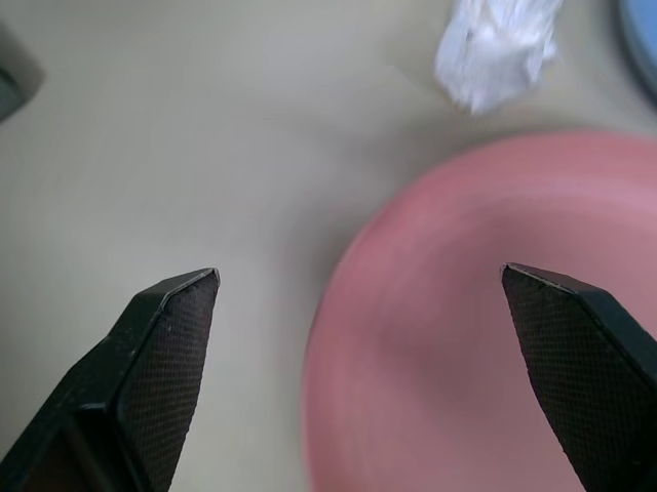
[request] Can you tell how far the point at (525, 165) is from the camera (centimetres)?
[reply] 17.7 cm
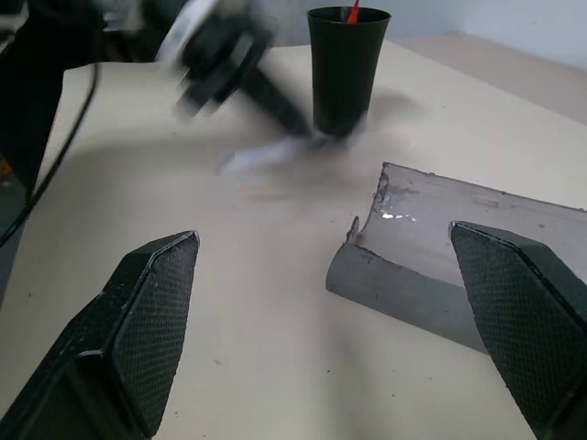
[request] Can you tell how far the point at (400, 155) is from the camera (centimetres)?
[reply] 36.6 cm
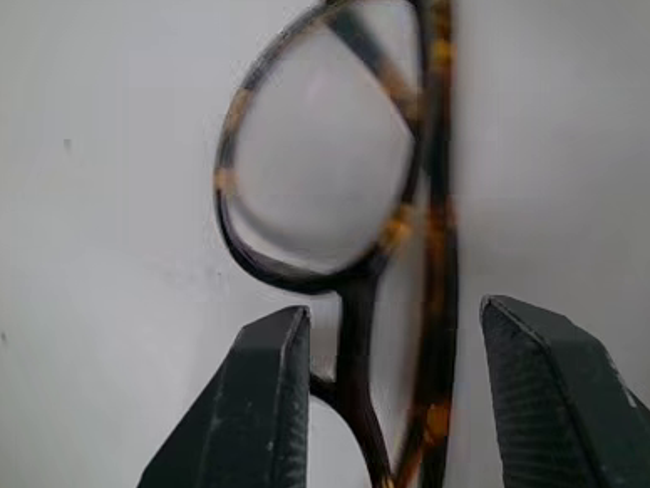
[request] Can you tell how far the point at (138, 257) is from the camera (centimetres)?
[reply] 14.4 cm
